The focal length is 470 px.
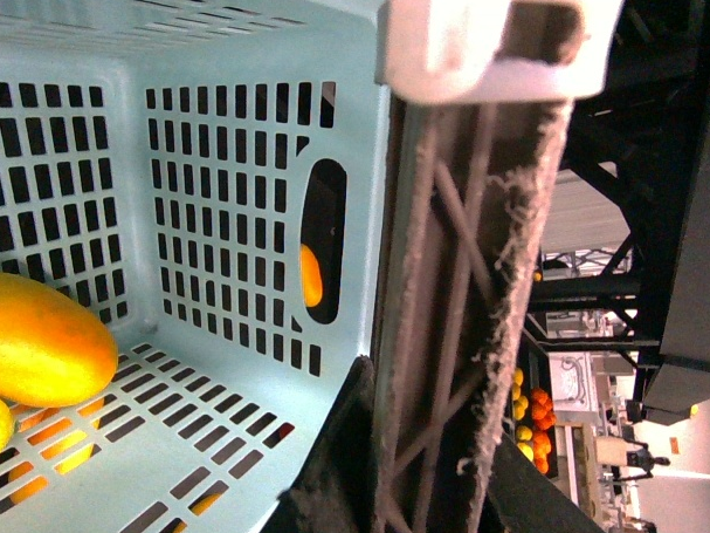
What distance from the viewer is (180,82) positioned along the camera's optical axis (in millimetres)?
282

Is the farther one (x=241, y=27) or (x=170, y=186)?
(x=170, y=186)

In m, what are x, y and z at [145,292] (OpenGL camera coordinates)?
(-0.164, -0.020, -0.362)

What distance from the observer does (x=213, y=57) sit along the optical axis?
262mm

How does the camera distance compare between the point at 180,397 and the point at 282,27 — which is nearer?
the point at 282,27

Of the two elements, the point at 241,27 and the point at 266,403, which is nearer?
the point at 241,27

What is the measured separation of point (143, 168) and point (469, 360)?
0.317 meters

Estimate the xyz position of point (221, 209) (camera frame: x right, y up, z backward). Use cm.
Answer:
(-8.6, 3.7, -29.9)

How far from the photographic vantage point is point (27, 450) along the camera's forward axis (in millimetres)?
257

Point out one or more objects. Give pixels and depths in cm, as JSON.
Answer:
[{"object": "mango", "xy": [35, 341], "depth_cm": 24.4}]

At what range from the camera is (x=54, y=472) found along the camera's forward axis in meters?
0.248

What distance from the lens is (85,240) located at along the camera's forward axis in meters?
0.313

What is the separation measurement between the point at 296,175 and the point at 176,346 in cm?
18.4

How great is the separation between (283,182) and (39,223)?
156 mm

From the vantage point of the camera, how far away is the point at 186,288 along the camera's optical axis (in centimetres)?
34.3

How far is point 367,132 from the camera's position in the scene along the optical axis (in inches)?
8.85

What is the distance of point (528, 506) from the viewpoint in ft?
0.208

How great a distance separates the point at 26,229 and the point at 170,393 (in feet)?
0.449
